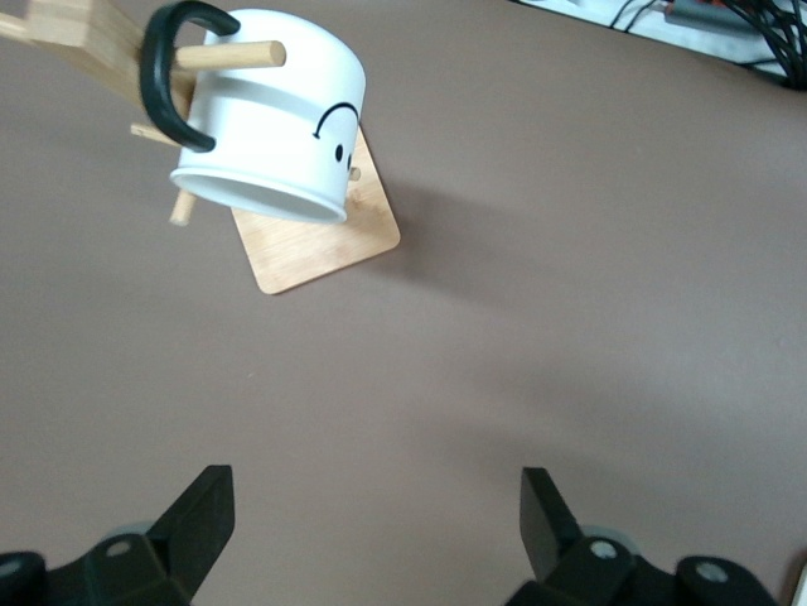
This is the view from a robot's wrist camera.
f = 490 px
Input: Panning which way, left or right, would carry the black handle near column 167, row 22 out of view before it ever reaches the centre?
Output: right
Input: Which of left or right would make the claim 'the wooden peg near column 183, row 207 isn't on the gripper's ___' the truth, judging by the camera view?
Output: right
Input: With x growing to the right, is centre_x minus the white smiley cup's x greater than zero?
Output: yes
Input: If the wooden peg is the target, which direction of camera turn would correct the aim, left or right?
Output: left
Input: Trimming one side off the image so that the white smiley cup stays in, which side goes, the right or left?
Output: right
